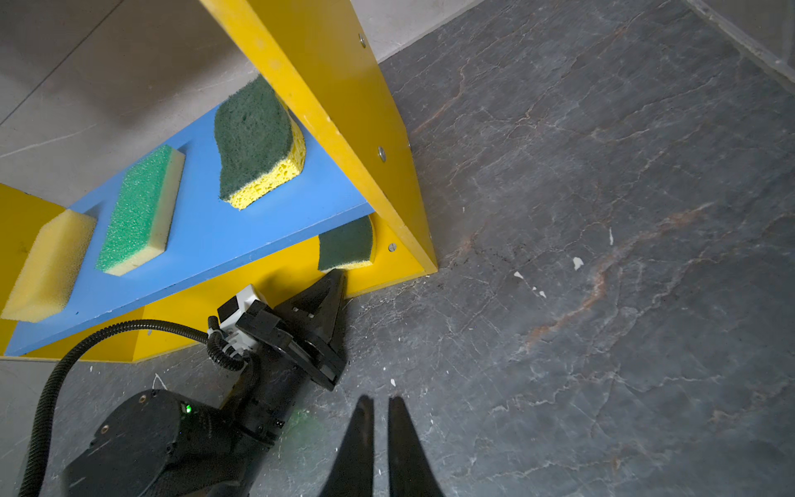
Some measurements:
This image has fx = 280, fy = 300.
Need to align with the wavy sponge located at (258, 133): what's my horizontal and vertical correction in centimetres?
Move the gripper 9.1 centimeters to the left and 6.5 centimeters up.
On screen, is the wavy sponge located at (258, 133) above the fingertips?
Yes.
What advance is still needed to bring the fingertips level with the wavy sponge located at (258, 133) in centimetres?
Approx. 16.8 centimeters.
